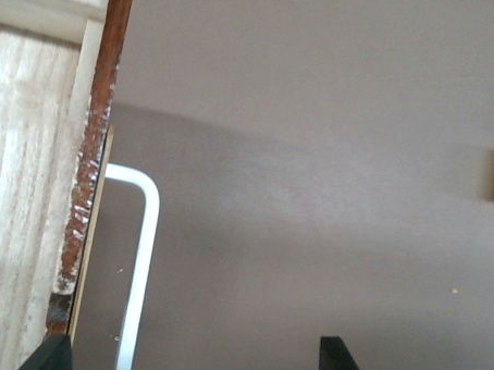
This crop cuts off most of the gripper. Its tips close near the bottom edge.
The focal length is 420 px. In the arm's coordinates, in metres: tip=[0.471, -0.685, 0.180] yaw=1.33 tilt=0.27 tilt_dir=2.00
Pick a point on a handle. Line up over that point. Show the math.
Handle: pixel (137, 293)
Going straight down, the gripper lands at: (162, 292)
Offset right in the picture ≈ -0.021 m
Offset up in the picture ≈ 0.000 m
Picture right, in the arm's axes = (cos(yaw), sin(yaw)) = (cos(1.33), sin(1.33)) = (0.238, 0.971)
Picture up, in the arm's axes = (-sin(yaw), cos(yaw)) = (-0.971, 0.238)
Move = offset right × picture right + offset up × picture up = -0.021 × (0.238, 0.971) + 0.000 × (-0.971, 0.238) = (-0.005, -0.020) m
New position = tip + move = (0.471, -0.685) + (-0.005, -0.020) = (0.466, -0.705) m
Length of the move = √((-0.005)² + (-0.020)²) = 0.021 m
Lined up before the move (within 0.02 m)? 0.021 ≥ 0.02, so no
